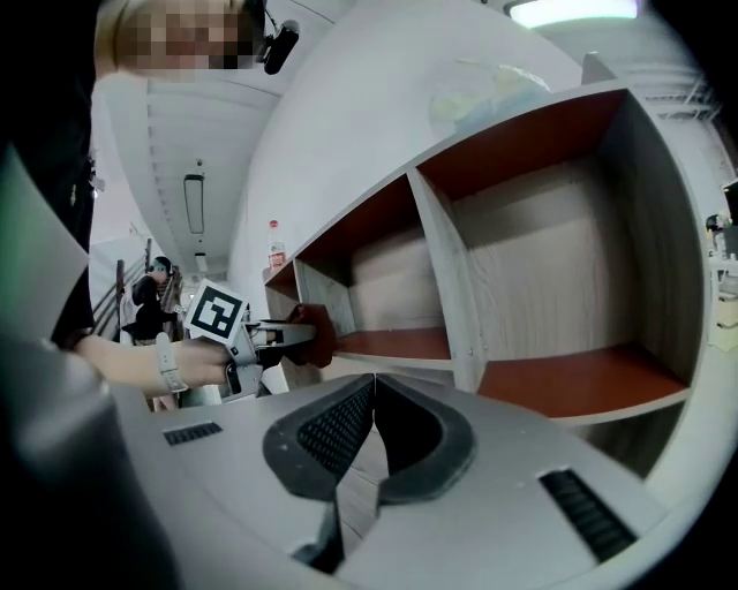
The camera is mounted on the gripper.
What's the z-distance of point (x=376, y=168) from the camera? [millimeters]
Approx. 333 mm
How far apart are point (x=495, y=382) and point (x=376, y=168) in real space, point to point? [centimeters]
Approx. 44.3 cm
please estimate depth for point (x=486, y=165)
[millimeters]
Approx. 157 mm
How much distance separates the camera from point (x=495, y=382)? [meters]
Approx. 0.187 m
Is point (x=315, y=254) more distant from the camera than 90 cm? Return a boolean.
False
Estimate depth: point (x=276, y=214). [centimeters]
Approx. 75.3 cm
